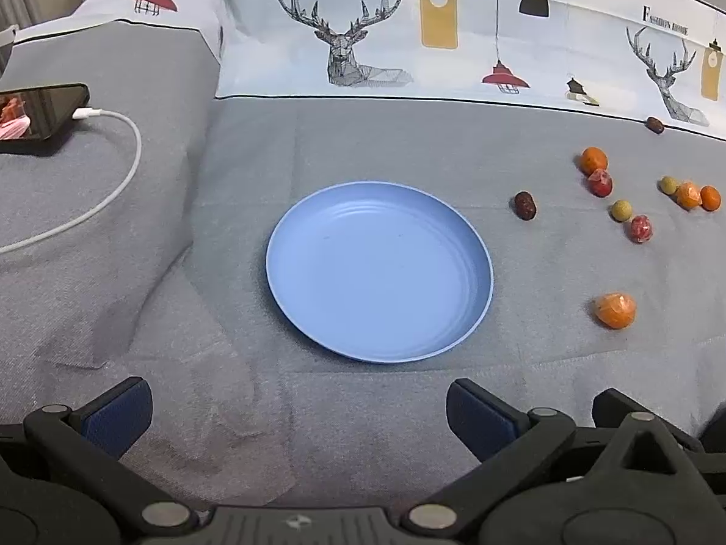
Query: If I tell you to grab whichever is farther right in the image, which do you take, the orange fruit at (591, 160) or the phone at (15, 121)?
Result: the orange fruit
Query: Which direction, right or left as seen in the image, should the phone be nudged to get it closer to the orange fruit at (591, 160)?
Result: right
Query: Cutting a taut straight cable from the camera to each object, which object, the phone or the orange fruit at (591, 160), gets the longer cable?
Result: the orange fruit
